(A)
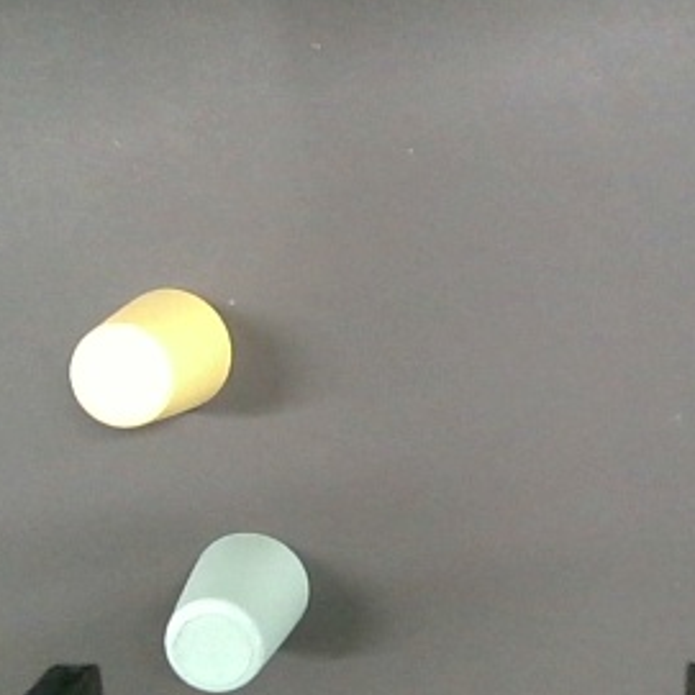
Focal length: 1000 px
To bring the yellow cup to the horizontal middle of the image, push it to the right.
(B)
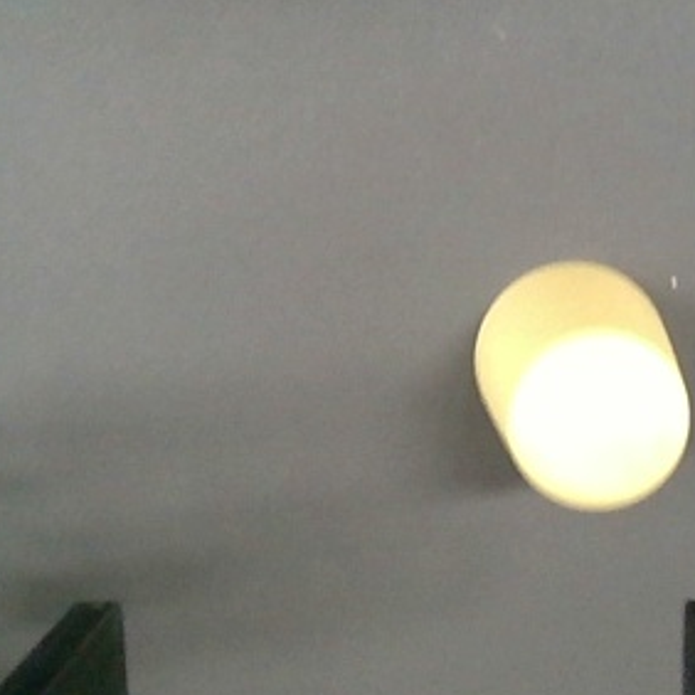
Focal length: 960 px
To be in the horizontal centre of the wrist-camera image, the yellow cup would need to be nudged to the left.
